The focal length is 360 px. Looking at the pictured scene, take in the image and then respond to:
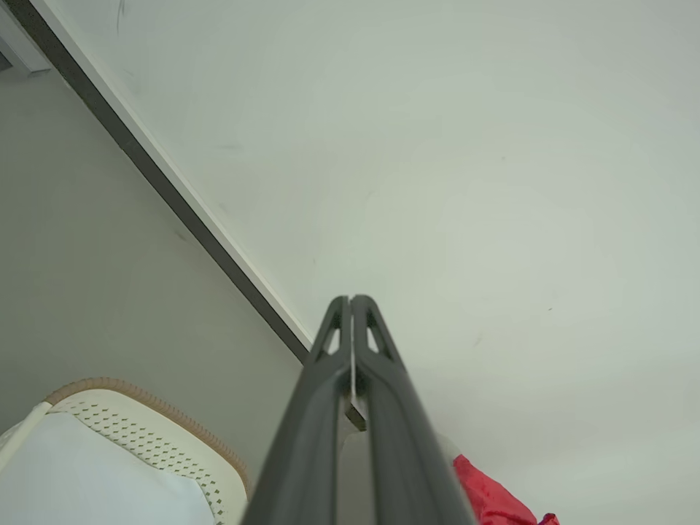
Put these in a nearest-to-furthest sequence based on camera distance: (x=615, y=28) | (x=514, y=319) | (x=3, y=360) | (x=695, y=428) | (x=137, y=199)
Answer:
(x=3, y=360)
(x=615, y=28)
(x=137, y=199)
(x=514, y=319)
(x=695, y=428)

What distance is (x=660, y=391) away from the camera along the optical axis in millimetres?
835

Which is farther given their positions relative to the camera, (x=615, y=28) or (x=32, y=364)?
(x=615, y=28)

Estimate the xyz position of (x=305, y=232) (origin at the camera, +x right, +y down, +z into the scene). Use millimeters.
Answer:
(-90, -60, 730)

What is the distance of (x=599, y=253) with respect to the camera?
0.69 m

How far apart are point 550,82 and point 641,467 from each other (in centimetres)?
112.4

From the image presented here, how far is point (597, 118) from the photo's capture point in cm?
57.3

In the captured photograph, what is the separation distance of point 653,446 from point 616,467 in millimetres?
124

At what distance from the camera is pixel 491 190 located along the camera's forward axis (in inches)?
25.58

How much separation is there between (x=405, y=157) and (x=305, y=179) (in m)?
0.19

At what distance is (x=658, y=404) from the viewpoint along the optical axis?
33.75 inches

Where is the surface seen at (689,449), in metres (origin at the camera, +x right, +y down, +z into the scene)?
(0.944, 0.518, 0.924)

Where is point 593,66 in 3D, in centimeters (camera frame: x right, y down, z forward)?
(36.8, -29.7, 53.9)

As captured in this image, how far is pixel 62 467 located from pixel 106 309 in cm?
23.9

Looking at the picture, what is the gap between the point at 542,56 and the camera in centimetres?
54.1

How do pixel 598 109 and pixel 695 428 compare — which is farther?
pixel 695 428

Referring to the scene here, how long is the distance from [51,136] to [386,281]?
0.65m

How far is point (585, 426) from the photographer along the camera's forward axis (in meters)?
0.93

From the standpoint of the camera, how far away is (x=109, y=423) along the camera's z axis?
39.0cm

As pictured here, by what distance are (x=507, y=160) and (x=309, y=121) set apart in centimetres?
34.8

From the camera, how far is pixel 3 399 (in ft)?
1.22

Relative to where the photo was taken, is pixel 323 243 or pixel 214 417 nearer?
pixel 214 417

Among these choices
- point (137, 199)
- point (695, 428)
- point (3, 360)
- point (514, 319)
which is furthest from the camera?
point (695, 428)
